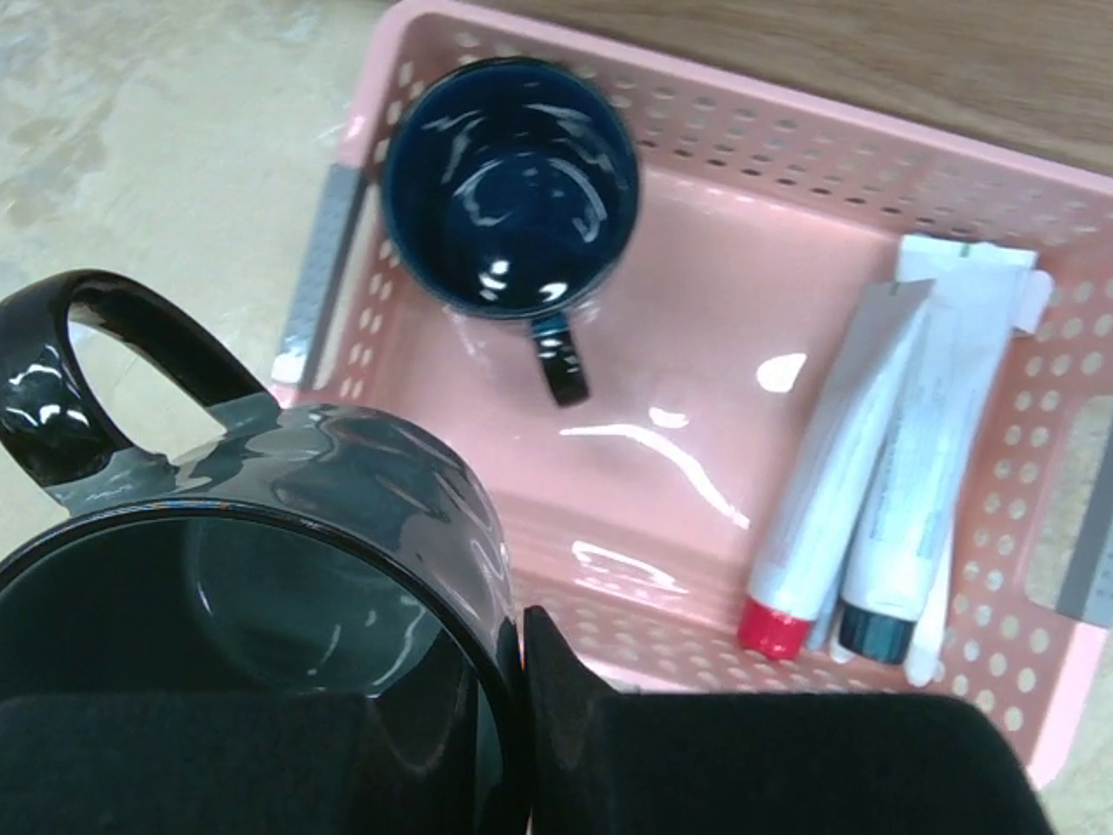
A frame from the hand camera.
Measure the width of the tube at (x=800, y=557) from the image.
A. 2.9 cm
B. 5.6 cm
A

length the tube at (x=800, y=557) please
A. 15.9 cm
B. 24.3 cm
A

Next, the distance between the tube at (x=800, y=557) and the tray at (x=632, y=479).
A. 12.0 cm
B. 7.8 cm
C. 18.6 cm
B

